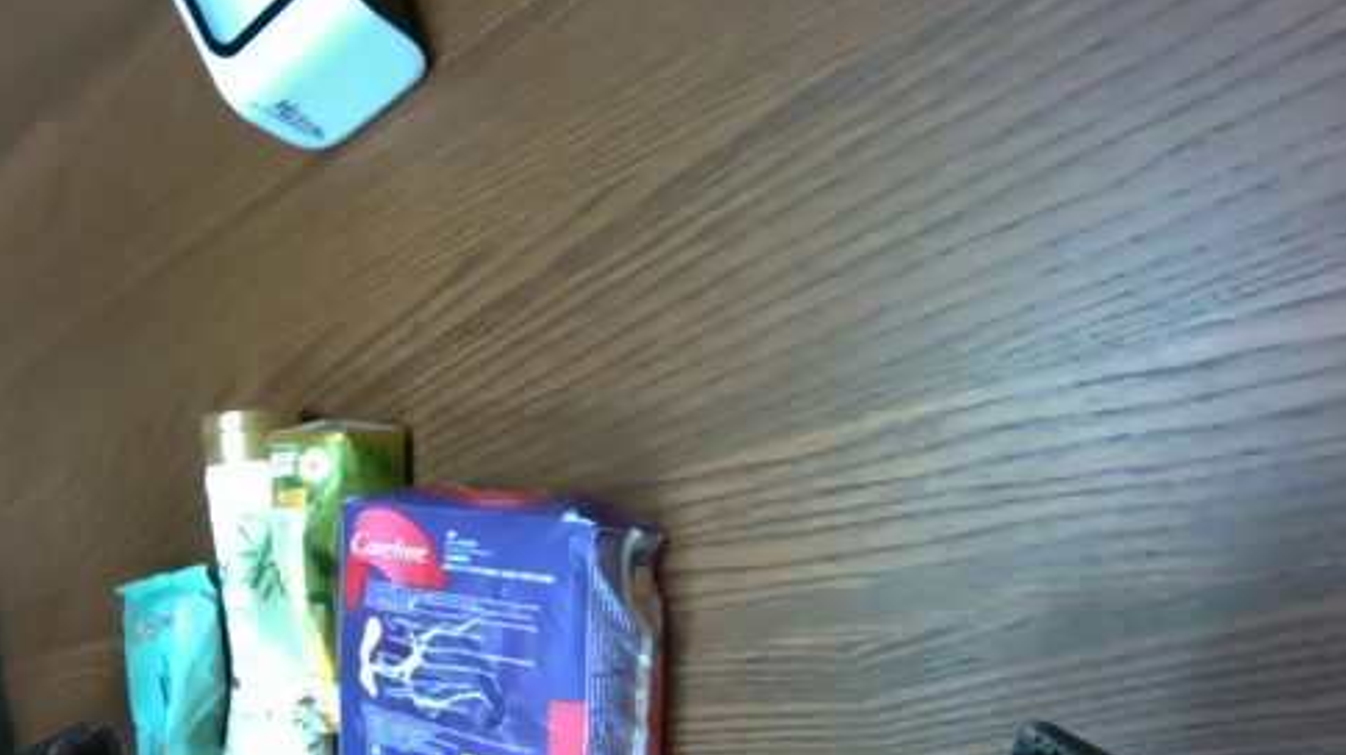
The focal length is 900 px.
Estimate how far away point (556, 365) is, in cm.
37.9
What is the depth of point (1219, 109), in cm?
25.2
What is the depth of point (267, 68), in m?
0.403
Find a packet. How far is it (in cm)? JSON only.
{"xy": [498, 581], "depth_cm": 31.6}
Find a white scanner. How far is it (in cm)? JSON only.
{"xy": [295, 9], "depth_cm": 38.7}
